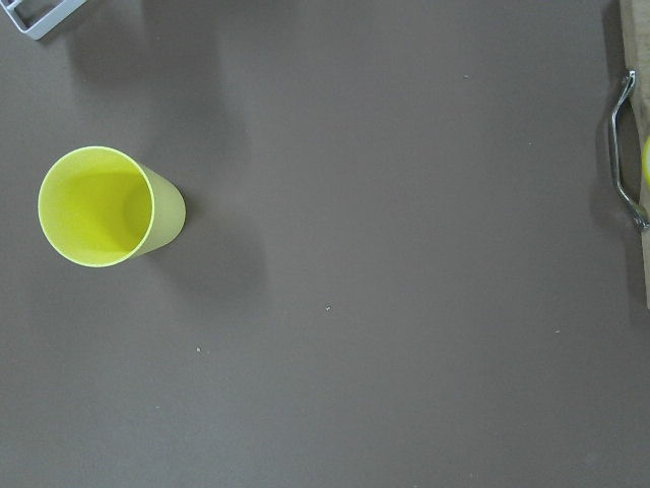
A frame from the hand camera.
Prompt: The surface at x=440, y=46 closer than 70cm to the lens? (yes/no)
Response: Yes.

Prompt: The surface at x=134, y=180 closer than 86cm to the lens? (yes/no)
Response: Yes.

Prompt: The surface at x=426, y=444 closer than 80cm to the lens? (yes/no)
Response: Yes.

Prompt: The surface at x=310, y=386 closer than 80cm to the lens? (yes/no)
Response: Yes.

Prompt: The surface at x=362, y=32 closer than 21cm to the lens? (yes/no)
Response: No.

